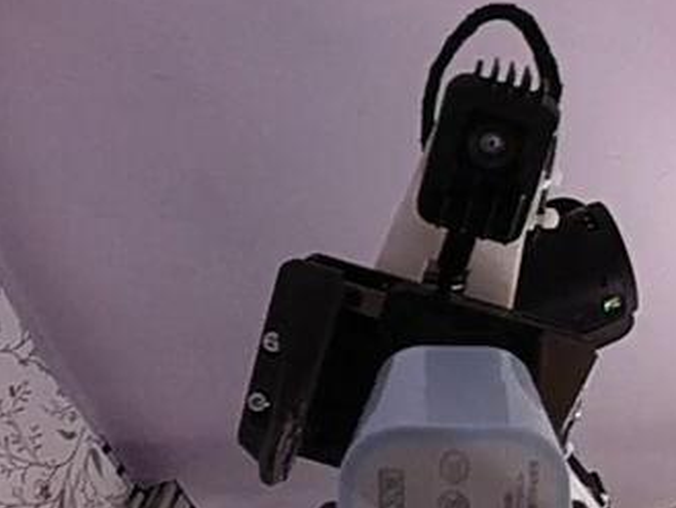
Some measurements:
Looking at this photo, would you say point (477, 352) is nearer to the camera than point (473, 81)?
yep
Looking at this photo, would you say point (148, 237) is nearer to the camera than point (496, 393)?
nope
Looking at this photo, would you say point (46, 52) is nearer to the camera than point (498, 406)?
nope
